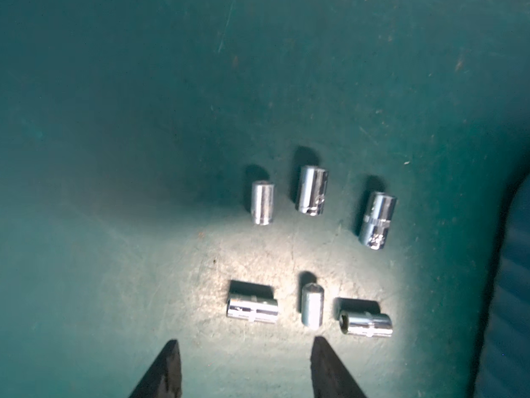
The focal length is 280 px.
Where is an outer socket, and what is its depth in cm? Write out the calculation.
Location: (314, 176)
Edge pixels: (308, 214), (315, 166)
Span in the image = sqrt((315 - 308)^2 + (214 - 166)^2) = 49 px
True span ≈ 2.2 cm
Depth = focal length * true span / span in the image = 280 * 2.2 / 49 = 12.6 cm
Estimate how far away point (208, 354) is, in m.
0.155
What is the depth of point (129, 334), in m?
0.150
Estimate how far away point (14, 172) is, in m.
0.130
